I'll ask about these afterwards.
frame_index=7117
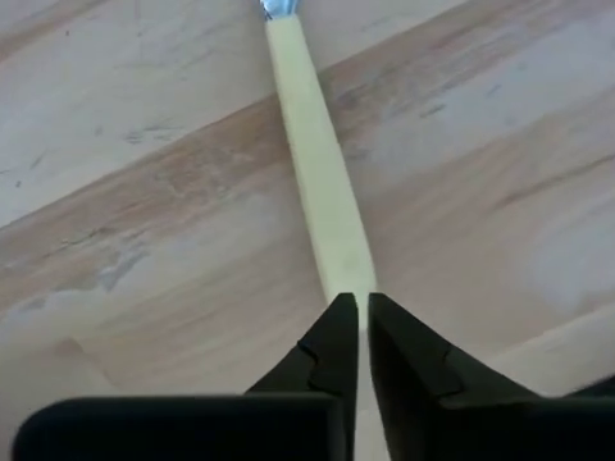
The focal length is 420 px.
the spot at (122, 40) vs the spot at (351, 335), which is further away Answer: spot at (122, 40)
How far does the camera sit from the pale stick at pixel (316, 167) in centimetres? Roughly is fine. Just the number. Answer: 13
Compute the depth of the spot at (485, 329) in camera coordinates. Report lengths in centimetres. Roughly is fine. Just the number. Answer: 18
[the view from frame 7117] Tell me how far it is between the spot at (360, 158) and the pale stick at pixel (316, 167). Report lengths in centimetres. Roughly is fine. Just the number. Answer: 2
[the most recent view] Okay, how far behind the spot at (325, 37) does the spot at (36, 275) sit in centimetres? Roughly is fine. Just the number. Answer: 2
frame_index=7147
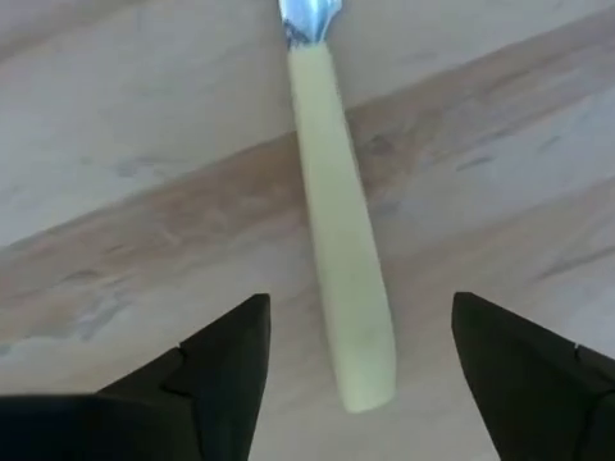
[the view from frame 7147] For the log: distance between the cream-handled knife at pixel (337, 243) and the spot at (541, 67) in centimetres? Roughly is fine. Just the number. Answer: 7
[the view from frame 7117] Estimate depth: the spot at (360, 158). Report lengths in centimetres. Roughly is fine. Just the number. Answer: 14
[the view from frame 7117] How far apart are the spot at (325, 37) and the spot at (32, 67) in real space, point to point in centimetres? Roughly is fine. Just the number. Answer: 9
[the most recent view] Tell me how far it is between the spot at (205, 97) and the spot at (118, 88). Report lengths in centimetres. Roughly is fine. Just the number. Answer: 2
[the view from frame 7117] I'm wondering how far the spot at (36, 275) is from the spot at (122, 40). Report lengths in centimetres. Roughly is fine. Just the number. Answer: 9
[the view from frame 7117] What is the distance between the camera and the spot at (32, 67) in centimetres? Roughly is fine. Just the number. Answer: 12
